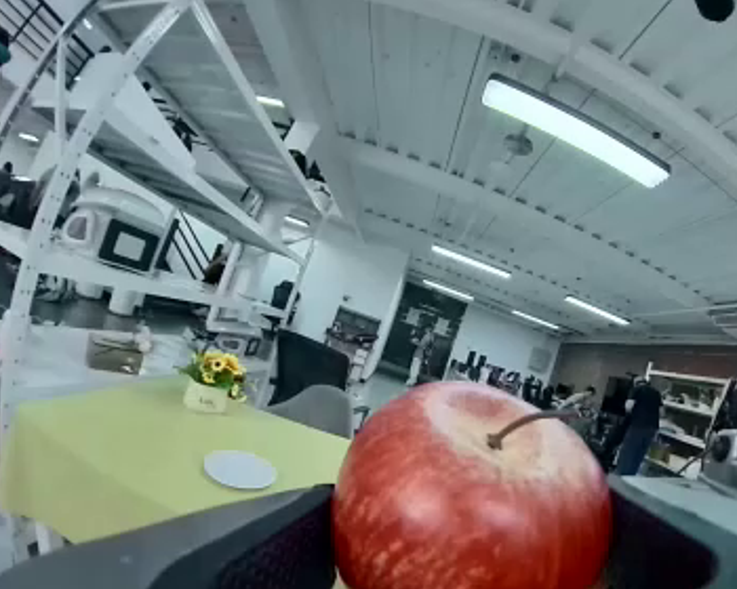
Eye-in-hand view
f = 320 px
**How far away from the viewer does point x=230, y=339 sit (feet)? Number only.**
7.5

**Need depth of point x=578, y=80 from the camera. (in feet) Number only.**
4.8

**How far is point x=733, y=398 from where the picture was taken (feet)? Number only.**
2.2

**How far off is point x=173, y=287 from whoever took this picture (feet)? Number only.**
4.3

**Ranking point x=439, y=329 and point x=228, y=316 by distance from the camera, which comes out farther?**
point x=439, y=329

**Depth estimate for point x=630, y=350, please. (in feet) Number only.**
14.3

